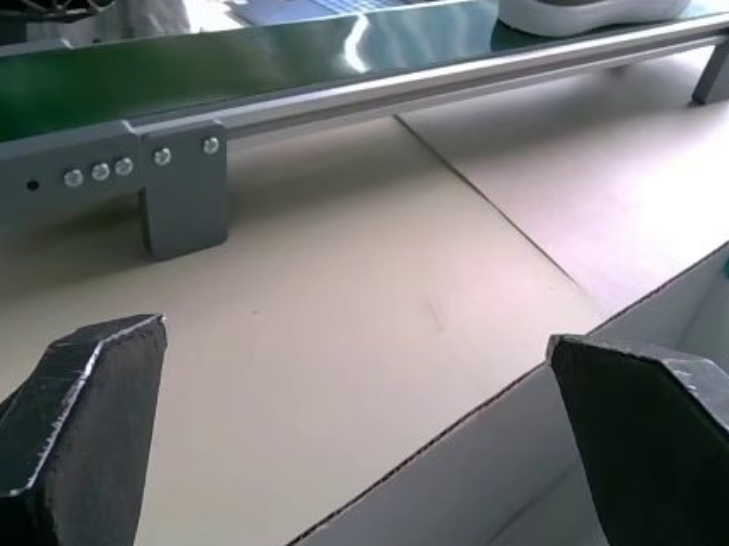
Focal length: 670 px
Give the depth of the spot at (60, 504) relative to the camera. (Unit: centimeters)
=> Estimated at 5.7 centimeters.
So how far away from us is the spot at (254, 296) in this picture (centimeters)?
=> 29.7 centimeters, roughly.
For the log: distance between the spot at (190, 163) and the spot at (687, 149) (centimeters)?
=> Around 39.2 centimeters.
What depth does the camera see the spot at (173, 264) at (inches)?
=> It's 11.9 inches away.
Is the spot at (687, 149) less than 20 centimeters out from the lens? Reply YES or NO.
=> NO
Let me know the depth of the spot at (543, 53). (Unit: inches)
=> It's roughly 15.6 inches from the lens.
